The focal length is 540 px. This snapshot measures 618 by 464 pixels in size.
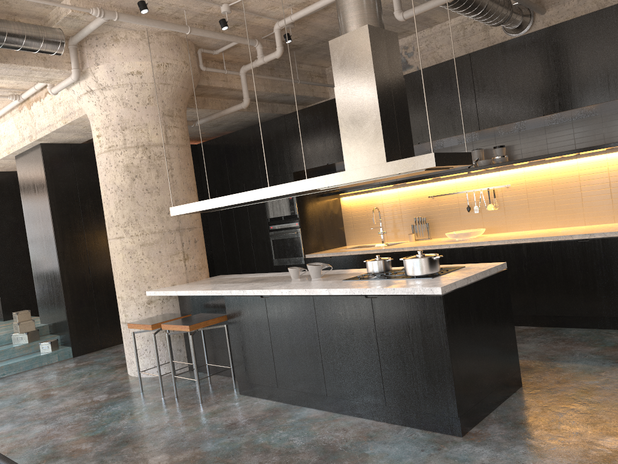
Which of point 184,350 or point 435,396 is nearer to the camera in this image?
point 435,396

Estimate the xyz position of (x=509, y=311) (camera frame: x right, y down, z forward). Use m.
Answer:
(1.50, 0.59, 4.00)

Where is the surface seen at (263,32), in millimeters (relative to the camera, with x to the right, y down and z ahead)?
(-557, -2430, 6541)

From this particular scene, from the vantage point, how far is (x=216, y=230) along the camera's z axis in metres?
9.22

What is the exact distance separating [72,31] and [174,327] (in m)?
3.14

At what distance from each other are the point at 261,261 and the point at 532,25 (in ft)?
16.4

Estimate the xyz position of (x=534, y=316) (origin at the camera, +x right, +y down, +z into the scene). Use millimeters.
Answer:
(2402, 904, 5703)

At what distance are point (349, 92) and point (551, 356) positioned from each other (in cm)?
287

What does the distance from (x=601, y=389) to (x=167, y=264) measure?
4.23m

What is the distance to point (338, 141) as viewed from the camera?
7195 millimetres

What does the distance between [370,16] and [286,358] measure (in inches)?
106

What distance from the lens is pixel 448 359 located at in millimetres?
3320

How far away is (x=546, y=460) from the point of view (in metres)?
2.92

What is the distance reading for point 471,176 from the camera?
706 centimetres

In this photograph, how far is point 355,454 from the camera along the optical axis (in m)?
3.31

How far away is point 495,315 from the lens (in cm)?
381

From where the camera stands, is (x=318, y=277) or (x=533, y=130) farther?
(x=533, y=130)

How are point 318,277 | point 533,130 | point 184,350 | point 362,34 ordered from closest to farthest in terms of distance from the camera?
point 362,34 → point 318,277 → point 184,350 → point 533,130

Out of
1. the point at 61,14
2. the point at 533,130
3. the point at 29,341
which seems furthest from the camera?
the point at 29,341

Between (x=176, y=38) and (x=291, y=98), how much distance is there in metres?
2.57

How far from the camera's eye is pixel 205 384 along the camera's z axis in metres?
5.27

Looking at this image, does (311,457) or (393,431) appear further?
(393,431)

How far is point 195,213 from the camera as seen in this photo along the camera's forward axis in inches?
228
